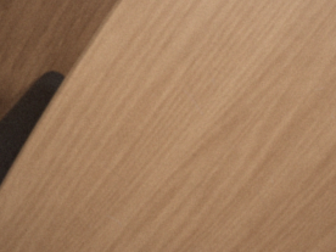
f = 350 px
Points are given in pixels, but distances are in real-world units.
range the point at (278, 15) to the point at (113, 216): 15.9 cm
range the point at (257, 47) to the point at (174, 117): 6.2 cm
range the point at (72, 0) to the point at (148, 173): 79.7 cm
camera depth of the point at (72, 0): 87.9 cm
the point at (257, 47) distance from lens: 19.1 cm
